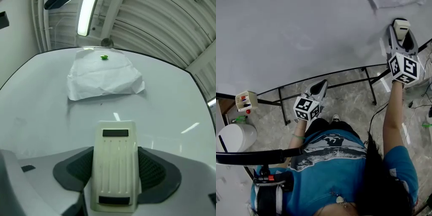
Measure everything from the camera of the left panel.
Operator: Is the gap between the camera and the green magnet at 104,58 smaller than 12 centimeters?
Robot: nope
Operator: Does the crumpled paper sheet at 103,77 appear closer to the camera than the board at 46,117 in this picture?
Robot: nope
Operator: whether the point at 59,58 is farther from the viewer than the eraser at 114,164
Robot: yep
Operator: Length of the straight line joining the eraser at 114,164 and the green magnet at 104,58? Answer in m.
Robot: 0.339
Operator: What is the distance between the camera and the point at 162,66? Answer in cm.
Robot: 28.1
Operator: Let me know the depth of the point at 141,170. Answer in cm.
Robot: 6.9
